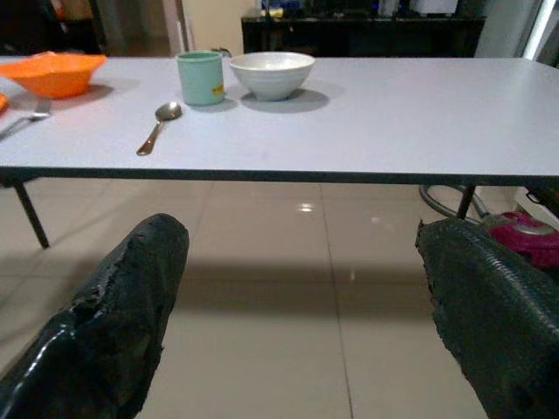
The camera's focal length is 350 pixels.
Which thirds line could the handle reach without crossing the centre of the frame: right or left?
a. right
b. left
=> b
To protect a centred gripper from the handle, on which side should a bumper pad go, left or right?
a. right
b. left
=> b
